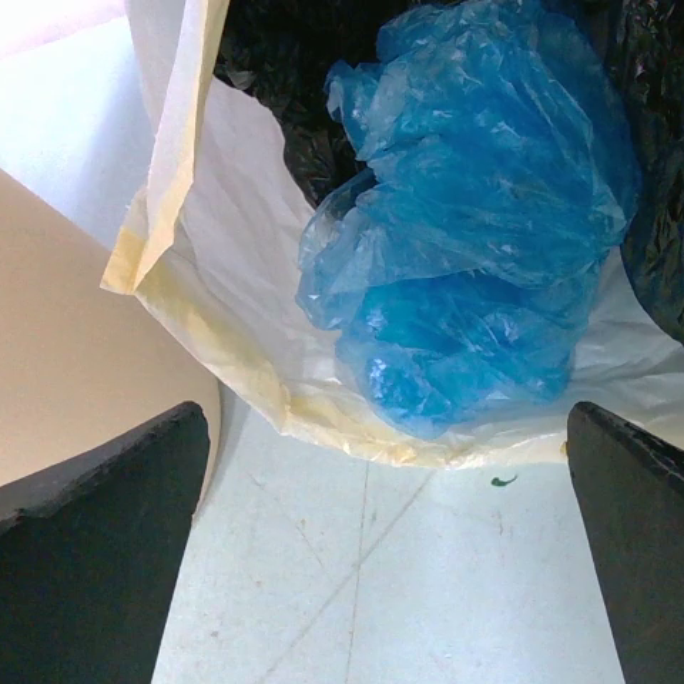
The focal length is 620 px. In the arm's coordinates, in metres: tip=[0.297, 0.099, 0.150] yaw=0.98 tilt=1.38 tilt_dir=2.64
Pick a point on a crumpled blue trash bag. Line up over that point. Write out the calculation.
Crumpled blue trash bag: at (476, 228)
Spot straight below the gripper: (523, 519)
Gap right in the image ≈ 0.024 m (as if seen from straight overhead; perspective puts the point's pixel left of the landing spot)
Gap up in the image ≈ 0.058 m
Image right, in the arm's axes = (cos(yaw), sin(yaw)) = (cos(0.98), sin(0.98)) = (0.557, 0.830)
Image up, in the arm's axes = (-sin(yaw), cos(yaw)) = (-0.830, 0.557)
Move = gap right · image right + gap up · image up = 0.024 · (0.557, 0.830) + 0.058 · (-0.830, 0.557) = (-0.035, 0.052) m
New position = tip + move = (0.297, 0.099) + (-0.035, 0.052) = (0.262, 0.151) m
Distance to move = √((-0.035)² + 0.052²) = 0.063 m
Lined up already (within 0.02 m)? 0.063 ≥ 0.02, so no
